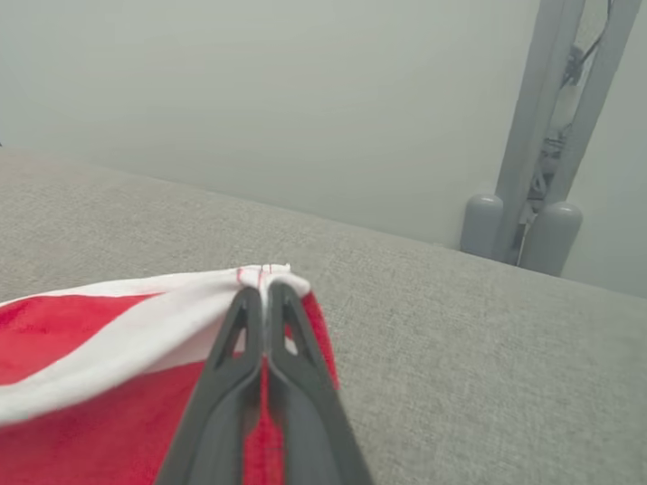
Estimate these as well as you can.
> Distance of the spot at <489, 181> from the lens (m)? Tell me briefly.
In this image, the depth of the spot at <489, 181> is roughly 0.530m.
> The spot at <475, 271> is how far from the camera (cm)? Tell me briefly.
From where the picture was taken, the spot at <475, 271> is about 26.5cm away.
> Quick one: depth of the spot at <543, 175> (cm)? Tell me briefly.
Relative to the camera, the spot at <543, 175> sits at a depth of 51.1cm.
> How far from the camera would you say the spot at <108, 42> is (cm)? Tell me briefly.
The distance from the camera to the spot at <108, 42> is 61.5cm.
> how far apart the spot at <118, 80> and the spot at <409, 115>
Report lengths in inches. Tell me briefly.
Taking depth into account, the spot at <118, 80> and the spot at <409, 115> are 17.3in apart.
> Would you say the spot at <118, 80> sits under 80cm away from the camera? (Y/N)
Y.
